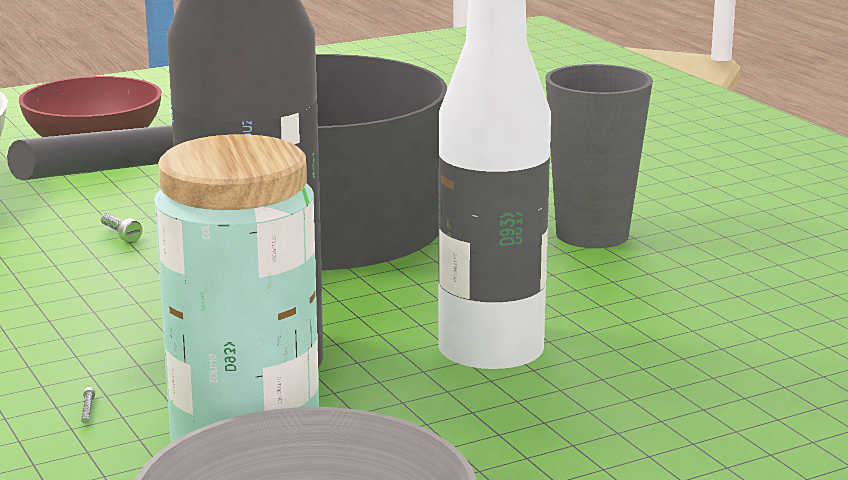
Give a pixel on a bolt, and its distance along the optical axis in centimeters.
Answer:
(124,227), 105.1 centimeters

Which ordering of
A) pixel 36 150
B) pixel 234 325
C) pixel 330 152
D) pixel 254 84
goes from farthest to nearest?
pixel 330 152
pixel 36 150
pixel 254 84
pixel 234 325

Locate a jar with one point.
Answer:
(236, 279)

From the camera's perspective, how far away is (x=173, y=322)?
2.492 feet

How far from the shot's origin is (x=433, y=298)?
0.97m

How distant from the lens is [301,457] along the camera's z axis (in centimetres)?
75.8

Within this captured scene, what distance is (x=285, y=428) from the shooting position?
0.76m

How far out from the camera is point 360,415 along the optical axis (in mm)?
759

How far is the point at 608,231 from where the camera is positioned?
1.04 metres

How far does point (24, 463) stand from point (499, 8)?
1.081 feet

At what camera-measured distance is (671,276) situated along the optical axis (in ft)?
3.30

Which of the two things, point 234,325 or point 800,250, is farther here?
point 800,250

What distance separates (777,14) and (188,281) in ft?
12.65

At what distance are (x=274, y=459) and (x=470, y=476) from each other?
104 mm

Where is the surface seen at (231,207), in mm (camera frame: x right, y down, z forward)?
(-87, -15, 727)

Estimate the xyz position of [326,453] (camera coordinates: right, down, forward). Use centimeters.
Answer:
(-4.6, 10.1, 75.9)

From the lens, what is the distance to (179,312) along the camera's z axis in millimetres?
753

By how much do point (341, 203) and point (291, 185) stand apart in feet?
0.85

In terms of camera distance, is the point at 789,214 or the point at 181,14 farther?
the point at 789,214
